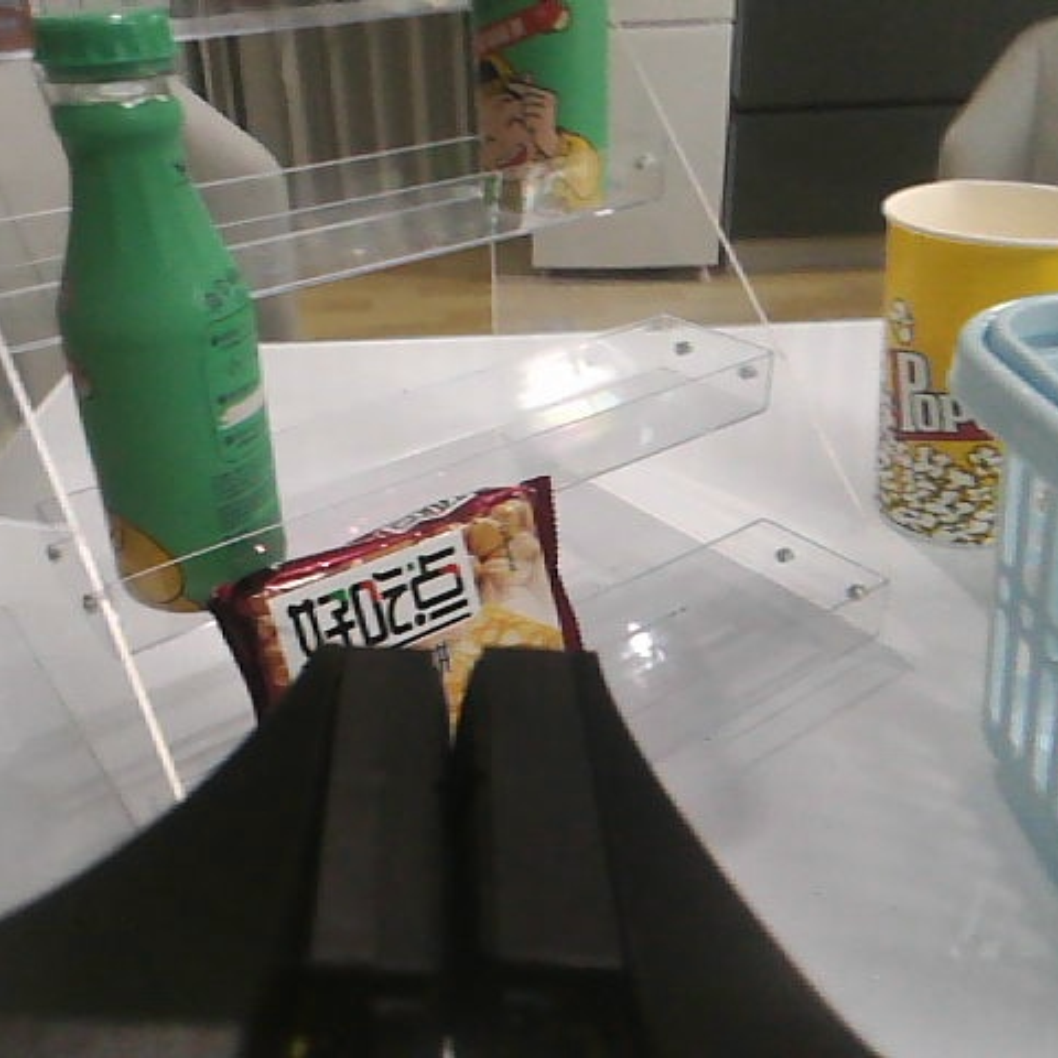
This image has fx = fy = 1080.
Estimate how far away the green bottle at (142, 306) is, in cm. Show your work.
True span ≈ 6.2 cm
Edge pixels: (61, 327), (243, 282)
Span in the image = sqrt((243 - 61)^2 + (327 - 282)^2) = 187 px
Depth = focal length * true span / span in the image = 1080 * 6.2 / 187 = 35.8 cm
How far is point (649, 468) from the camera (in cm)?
71.4
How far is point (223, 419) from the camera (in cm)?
37.9
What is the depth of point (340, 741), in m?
0.10
